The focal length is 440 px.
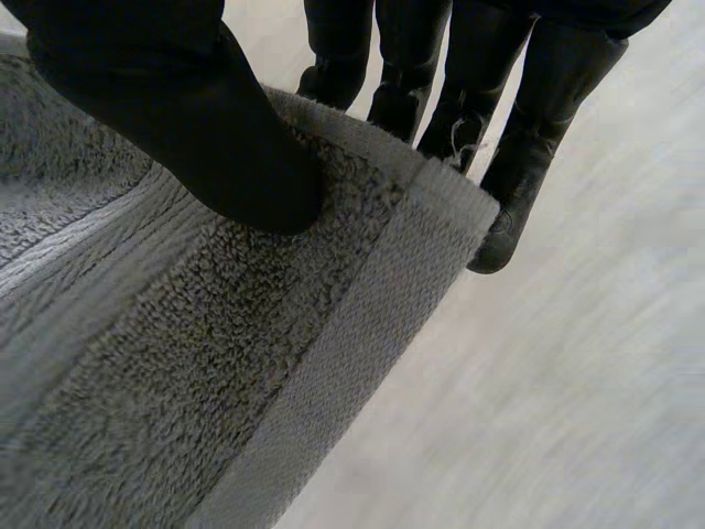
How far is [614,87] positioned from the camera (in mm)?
530

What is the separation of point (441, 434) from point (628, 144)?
41.6 cm

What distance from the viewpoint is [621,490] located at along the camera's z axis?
19.06 inches

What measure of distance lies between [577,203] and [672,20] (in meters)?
0.254

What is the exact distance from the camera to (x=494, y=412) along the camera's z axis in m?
0.509

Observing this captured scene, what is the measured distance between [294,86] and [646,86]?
440 mm

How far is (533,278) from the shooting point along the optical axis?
0.519 meters

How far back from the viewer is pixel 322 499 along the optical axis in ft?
1.711

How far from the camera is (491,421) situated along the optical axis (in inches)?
20.01

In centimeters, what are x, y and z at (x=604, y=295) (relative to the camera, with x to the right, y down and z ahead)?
(30.1, 4.1, 50.8)

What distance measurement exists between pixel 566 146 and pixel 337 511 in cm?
52.5

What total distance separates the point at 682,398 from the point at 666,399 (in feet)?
0.053

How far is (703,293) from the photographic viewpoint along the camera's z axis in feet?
1.622

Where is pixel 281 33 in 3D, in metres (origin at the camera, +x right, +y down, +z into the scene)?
(-0.092, -0.310, 0.588)

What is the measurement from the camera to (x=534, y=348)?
51.1 cm

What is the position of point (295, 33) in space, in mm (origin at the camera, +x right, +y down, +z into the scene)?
(-72, -309, 586)

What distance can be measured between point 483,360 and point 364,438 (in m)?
0.170

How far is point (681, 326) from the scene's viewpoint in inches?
19.46
